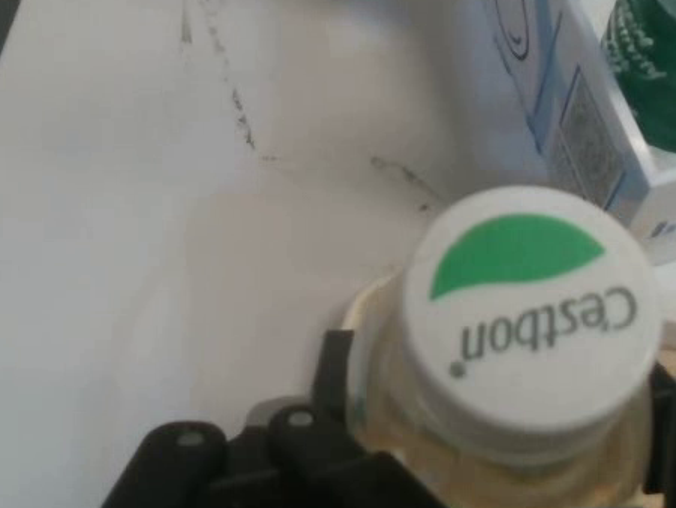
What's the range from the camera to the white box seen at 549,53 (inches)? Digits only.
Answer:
11.7
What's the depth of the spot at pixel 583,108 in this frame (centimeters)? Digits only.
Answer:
27.8
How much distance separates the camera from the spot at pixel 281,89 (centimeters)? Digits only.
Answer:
35.6
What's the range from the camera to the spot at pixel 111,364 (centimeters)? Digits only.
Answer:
32.1
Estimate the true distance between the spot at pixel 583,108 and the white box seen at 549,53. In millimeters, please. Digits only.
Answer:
28
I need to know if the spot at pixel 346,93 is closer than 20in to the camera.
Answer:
Yes
